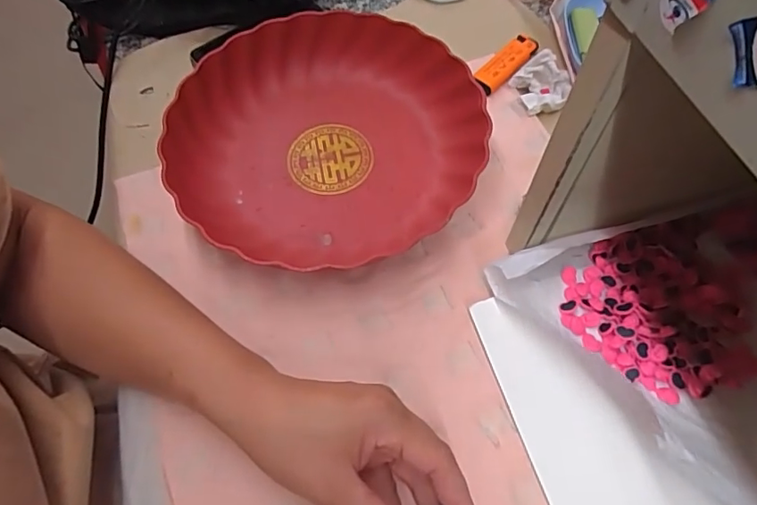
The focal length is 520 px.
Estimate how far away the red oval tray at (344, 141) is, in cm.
42.7
